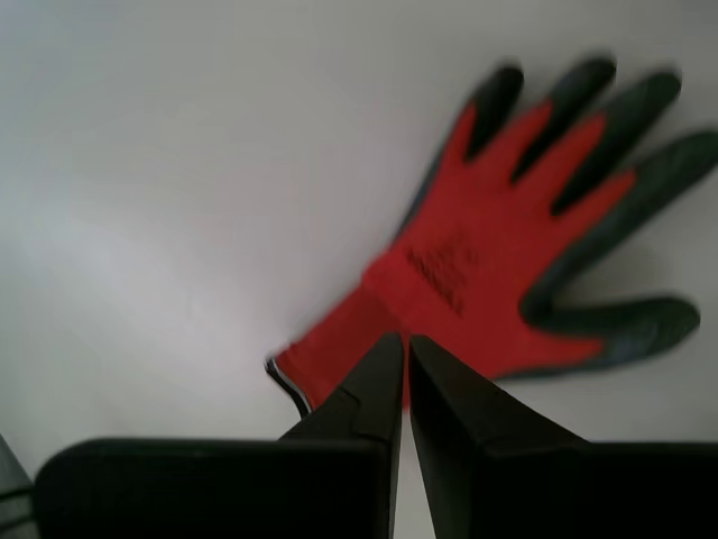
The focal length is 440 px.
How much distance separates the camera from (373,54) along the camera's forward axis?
26.9cm

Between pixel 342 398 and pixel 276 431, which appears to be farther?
pixel 276 431

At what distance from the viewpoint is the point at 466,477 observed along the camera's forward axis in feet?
0.204

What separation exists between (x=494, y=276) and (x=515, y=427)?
15.6 cm

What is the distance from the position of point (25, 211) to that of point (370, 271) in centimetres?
36.8

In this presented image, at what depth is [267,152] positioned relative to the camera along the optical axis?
11.67 inches

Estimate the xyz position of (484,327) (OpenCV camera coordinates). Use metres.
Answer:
(0.058, 0.027, 0.213)

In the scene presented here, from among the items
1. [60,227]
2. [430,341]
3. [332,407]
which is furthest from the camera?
[60,227]

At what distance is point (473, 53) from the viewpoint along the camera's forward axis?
0.796 feet

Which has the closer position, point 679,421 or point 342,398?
point 342,398

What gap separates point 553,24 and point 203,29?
253 mm

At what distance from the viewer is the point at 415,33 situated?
258mm

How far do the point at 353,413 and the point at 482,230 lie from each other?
0.542 feet

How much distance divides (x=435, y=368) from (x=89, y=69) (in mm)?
446

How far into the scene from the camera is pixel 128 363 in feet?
1.122

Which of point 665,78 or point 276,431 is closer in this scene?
point 665,78

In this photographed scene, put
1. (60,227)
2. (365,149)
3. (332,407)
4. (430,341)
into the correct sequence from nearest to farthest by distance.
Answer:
1. (332,407)
2. (430,341)
3. (365,149)
4. (60,227)

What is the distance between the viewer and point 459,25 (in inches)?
9.74

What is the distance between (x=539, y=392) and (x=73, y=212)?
1.300 ft

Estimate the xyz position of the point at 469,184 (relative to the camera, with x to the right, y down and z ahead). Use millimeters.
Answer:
(52, -43, 216)

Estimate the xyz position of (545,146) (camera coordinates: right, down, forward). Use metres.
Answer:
(0.085, -0.059, 0.205)

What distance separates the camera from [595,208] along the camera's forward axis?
0.607 ft

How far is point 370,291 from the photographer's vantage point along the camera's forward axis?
24.3 centimetres
